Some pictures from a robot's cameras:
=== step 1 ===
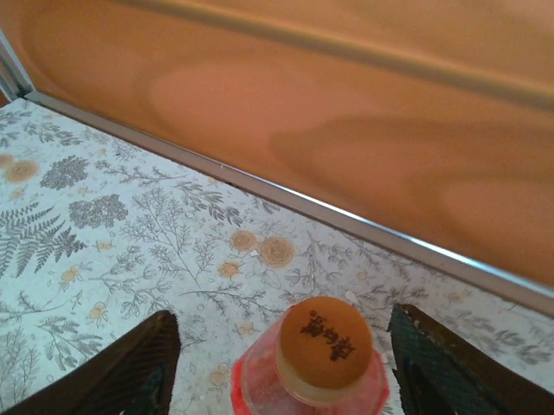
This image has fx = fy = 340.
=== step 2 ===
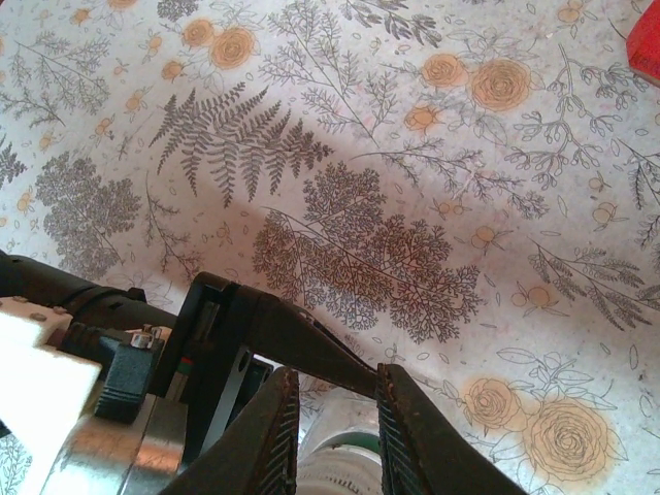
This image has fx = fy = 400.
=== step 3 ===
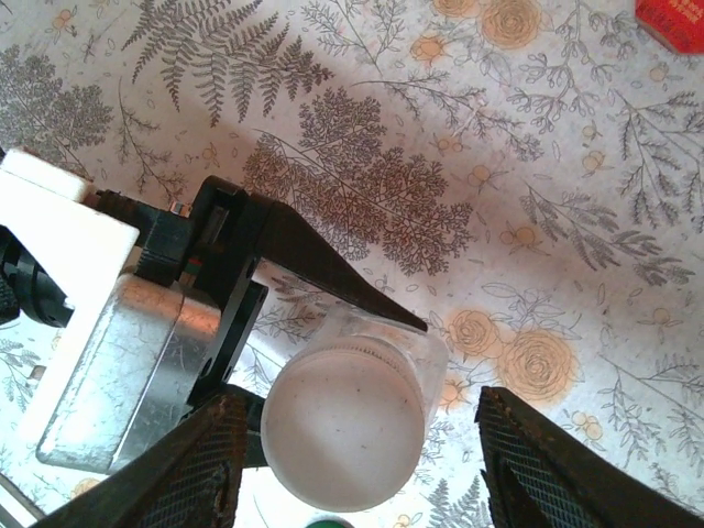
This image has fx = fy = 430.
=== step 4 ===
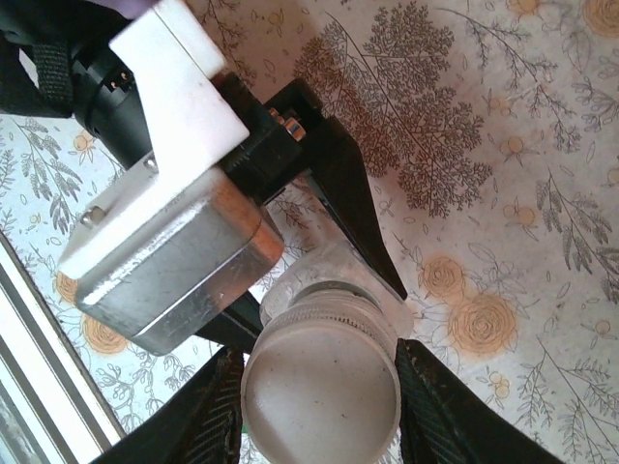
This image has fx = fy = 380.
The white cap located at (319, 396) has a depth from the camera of 8.9 cm.
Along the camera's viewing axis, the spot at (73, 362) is 27.7 cm out.
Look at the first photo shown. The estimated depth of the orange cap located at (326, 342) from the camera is 10.2 cm.
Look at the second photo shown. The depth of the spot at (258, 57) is 32.4 cm.
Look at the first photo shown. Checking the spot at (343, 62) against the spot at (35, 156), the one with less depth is the spot at (343, 62).
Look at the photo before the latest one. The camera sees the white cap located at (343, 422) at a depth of 10.0 cm.
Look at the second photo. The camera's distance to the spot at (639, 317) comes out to 21.8 cm.
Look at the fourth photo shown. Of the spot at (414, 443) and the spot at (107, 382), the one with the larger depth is the spot at (107, 382).
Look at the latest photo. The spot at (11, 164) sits 27.6 cm from the camera.
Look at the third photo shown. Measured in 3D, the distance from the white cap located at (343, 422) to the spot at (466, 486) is 18.6 cm.
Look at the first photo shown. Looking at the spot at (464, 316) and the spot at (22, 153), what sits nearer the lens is the spot at (464, 316).
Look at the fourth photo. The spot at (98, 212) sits 9.0 cm from the camera.
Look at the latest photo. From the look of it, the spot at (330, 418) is 8.9 cm from the camera.
